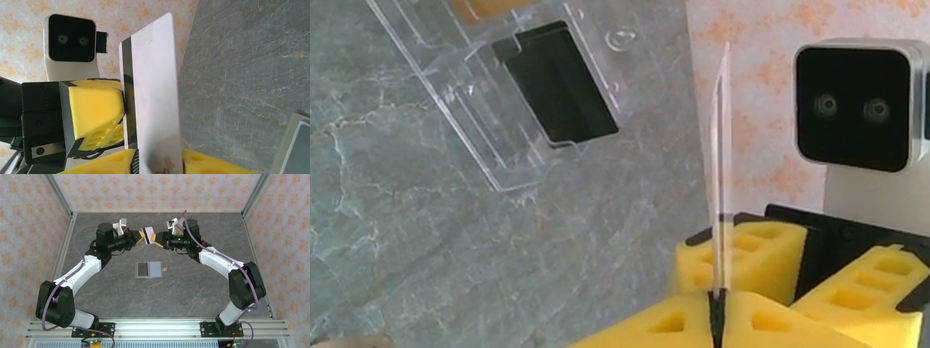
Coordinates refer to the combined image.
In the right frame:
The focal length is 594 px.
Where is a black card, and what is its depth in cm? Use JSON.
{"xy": [554, 81], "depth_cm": 39.1}
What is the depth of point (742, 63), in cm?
80.6
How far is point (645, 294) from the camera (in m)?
0.571
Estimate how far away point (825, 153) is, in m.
0.202
